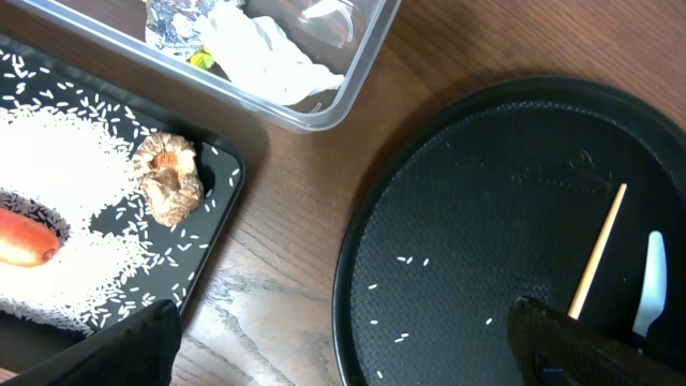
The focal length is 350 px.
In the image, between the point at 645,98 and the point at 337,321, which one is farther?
the point at 645,98

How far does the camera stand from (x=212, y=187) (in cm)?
26.0

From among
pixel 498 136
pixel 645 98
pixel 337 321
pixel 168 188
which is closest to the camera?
pixel 168 188

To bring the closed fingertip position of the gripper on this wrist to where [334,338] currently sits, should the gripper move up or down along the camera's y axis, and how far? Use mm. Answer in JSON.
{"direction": "down", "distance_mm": 78}

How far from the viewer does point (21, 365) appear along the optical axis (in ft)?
0.756

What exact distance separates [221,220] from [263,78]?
0.353ft

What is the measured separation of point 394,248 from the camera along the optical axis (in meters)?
0.277

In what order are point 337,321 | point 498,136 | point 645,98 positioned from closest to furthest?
point 337,321, point 498,136, point 645,98

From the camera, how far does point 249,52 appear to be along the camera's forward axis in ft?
0.781

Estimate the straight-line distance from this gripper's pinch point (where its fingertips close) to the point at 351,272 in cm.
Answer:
17.9

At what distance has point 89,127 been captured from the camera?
0.825 feet

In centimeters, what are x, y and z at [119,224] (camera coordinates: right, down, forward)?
(-16.6, 2.3, 25.3)

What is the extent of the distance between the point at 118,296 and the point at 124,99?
145mm

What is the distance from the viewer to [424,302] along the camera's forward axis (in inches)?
11.05

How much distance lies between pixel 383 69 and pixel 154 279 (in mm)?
238

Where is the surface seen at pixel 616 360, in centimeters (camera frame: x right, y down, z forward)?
(4.8, 2.9, 6.0)

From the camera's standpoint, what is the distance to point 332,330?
270mm

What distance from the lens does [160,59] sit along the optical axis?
255 mm

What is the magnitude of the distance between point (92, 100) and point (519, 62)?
0.339 meters

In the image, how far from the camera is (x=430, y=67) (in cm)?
28.6

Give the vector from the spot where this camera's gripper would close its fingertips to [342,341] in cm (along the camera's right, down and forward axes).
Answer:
(-0.2, 8.1, 17.4)

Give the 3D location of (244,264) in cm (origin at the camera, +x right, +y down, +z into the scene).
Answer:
(-7.8, 5.4, 26.7)

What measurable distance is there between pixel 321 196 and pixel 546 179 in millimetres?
191

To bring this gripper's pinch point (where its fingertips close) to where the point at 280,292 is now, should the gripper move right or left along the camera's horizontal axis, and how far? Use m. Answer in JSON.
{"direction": "left", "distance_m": 0.050}

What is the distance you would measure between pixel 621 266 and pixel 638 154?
0.100 meters

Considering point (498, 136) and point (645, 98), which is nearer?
point (498, 136)

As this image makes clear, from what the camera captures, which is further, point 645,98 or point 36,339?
point 645,98
